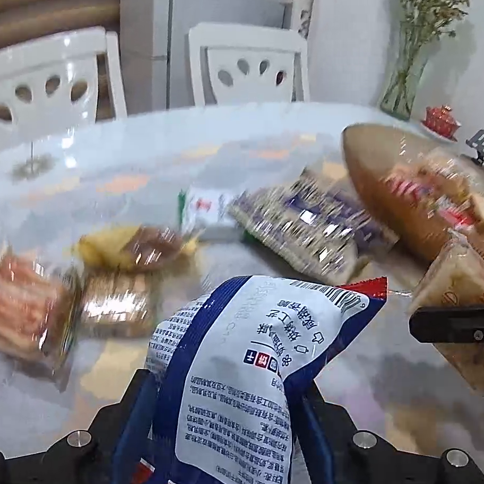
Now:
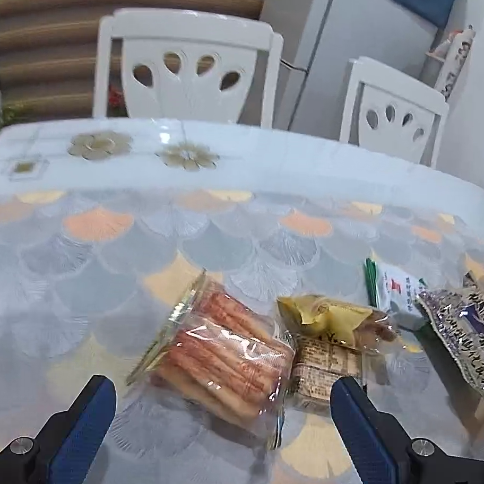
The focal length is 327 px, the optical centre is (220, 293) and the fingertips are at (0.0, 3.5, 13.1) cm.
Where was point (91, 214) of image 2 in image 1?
out of view
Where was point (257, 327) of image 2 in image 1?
[32, 274]
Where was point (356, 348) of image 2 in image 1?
[137, 267]
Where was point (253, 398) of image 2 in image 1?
[28, 330]
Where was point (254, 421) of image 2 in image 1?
[33, 349]
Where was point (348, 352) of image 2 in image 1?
[135, 275]
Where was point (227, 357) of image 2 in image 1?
[8, 303]
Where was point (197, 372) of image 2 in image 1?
out of view
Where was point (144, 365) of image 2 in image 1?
out of view
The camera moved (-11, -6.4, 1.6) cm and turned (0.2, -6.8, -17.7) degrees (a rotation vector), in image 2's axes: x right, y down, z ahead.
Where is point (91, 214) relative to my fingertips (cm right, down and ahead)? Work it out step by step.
Match in image 1: out of view, so can't triangulate
Depth ≈ 25.8 cm
Right of the camera ≈ -11.1 cm
Down from the camera ≈ -6.8 cm
Offset = (right, down, depth) − fingertips = (-11.1, -6.8, 25.8) − (0.0, 3.5, 13.1) = (-11.1, -10.3, 12.7) cm
Between the fingers? no
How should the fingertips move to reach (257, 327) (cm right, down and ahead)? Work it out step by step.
Match in image 1: (32, 274)
Lens distortion: too large to triangulate
Depth ≈ 18.3 cm
Right of the camera = (x − centre x) × depth / focal length = (257 − 220) × 18.3 / 327 = 2.1 cm
Down from the camera = (y − centre y) × depth / focal length = (327 − 293) × 18.3 / 327 = 1.9 cm
Offset = (right, down, depth) − fingertips = (2.1, 1.9, 18.3) − (0.0, 3.5, 13.1) = (2.1, -1.6, 5.2) cm
Between the fingers? no
